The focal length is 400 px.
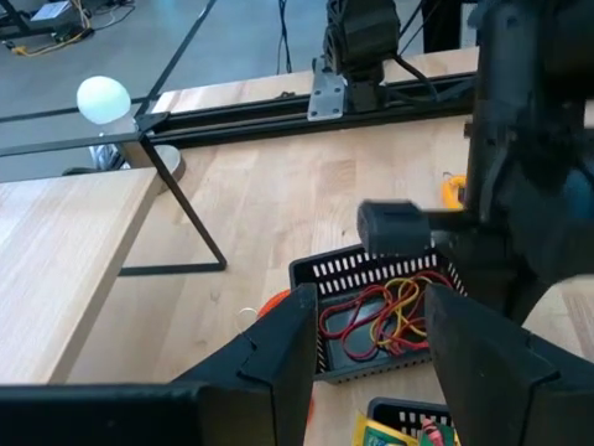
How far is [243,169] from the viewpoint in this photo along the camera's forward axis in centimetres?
56.2

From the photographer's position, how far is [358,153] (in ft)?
1.719

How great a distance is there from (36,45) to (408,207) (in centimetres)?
449.3

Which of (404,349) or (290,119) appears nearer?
(404,349)

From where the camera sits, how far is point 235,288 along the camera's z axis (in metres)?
0.428

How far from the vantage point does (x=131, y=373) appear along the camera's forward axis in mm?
392

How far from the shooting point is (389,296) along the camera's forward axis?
0.367 m

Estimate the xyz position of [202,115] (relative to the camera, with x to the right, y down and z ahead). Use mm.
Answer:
(-148, -169, 649)

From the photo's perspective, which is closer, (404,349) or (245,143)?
(404,349)

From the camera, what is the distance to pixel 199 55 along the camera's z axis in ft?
9.433

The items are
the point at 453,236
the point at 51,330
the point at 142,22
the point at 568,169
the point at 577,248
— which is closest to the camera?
the point at 577,248

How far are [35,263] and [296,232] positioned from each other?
9.63 inches

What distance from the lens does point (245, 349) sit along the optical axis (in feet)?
0.229

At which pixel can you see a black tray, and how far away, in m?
(379, 311), 0.362 m

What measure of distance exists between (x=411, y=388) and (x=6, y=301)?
298 mm

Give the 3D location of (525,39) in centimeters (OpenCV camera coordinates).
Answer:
(10.8, -8.7, 18.0)

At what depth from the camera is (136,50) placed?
10.461ft

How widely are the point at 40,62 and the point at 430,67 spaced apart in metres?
3.847
